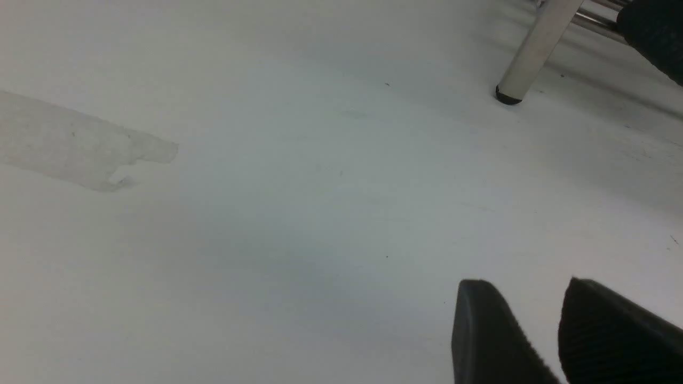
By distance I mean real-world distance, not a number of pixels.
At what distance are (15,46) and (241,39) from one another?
148 mm

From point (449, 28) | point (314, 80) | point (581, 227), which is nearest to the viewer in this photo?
point (581, 227)

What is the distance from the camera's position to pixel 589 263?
0.30 metres

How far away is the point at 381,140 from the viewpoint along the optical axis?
1.092ft

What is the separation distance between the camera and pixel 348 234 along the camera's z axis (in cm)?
27.1

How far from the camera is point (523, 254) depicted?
0.966 feet

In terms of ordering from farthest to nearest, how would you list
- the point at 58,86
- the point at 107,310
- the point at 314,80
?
the point at 314,80, the point at 58,86, the point at 107,310

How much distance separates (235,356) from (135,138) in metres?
0.14

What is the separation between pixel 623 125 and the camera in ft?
1.40

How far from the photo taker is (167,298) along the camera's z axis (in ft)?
0.73

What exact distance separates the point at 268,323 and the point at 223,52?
0.709 ft

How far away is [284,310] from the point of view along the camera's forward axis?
23.2cm

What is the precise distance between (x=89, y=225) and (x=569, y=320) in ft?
0.71

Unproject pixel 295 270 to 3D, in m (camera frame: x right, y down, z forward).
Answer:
(-0.025, 0.037, 0.247)

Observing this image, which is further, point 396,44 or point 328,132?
point 396,44

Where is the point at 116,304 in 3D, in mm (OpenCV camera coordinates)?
(-100, 47, 213)

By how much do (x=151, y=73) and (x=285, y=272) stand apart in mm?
172

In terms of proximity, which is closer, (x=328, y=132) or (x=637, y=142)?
(x=328, y=132)

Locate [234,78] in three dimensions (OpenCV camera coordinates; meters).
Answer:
(-0.077, -0.084, 0.338)

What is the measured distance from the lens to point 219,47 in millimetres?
356

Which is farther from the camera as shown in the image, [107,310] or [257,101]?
[257,101]

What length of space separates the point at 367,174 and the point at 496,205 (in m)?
0.09

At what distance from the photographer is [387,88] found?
1.232 ft
